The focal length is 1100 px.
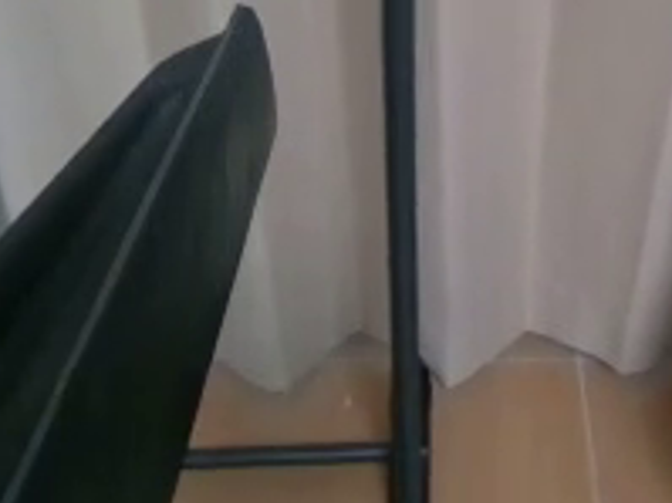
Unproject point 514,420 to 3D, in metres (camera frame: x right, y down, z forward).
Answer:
(0.185, 0.173, 1.153)

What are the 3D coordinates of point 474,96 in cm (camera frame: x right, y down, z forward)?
(12.1, -13.6, 96.5)

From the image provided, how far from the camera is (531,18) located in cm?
97.1

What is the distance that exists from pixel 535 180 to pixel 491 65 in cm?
16.7

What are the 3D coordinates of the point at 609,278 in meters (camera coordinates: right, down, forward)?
(0.275, 0.029, 1.100)

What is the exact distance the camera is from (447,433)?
114.8 centimetres

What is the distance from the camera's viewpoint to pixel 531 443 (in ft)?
3.698

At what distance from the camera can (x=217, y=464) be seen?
1132 mm

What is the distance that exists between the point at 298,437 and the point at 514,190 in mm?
325

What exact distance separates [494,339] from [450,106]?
1.067 ft

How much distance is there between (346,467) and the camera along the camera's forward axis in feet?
3.686

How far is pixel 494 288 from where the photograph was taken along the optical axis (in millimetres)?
1141

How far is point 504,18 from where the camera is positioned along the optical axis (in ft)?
3.133

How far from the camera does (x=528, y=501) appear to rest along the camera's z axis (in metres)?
1.077

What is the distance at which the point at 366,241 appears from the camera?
3.721 feet
